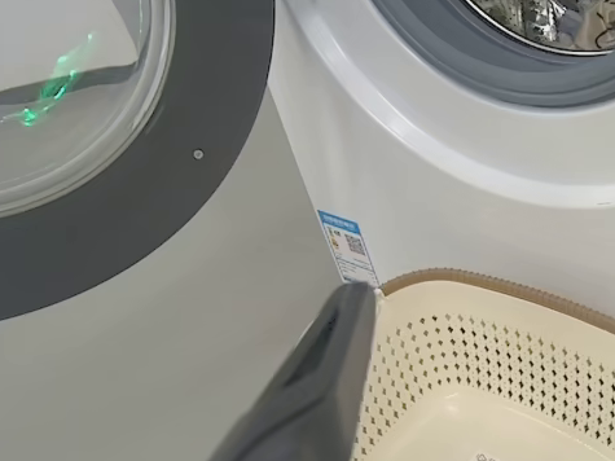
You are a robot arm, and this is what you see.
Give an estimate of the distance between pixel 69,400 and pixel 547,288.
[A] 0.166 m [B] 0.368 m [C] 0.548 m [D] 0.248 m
[C] 0.548 m
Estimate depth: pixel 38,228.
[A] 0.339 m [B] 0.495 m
[B] 0.495 m
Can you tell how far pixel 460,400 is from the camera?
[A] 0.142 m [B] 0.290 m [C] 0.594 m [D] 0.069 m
[C] 0.594 m
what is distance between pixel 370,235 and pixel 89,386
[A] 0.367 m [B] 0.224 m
[A] 0.367 m
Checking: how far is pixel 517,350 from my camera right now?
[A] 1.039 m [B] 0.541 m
[B] 0.541 m
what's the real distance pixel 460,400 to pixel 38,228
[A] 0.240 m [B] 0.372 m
[B] 0.372 m
